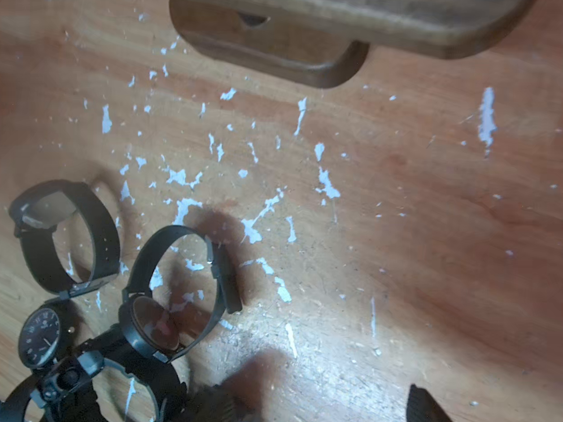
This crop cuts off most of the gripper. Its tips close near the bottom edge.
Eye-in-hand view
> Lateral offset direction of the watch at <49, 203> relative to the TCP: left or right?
Left.
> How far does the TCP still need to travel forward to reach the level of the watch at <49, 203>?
Approx. 123 mm.
